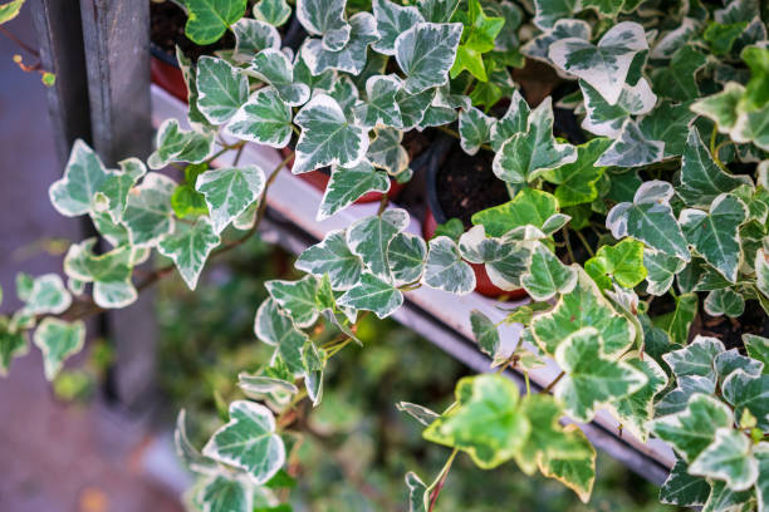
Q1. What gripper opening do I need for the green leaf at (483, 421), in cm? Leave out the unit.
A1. 4.6

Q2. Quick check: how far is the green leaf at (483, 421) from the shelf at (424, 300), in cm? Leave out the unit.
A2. 20.9

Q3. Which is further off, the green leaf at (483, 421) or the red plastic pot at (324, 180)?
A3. red plastic pot

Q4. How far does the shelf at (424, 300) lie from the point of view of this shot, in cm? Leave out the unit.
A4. 65.9

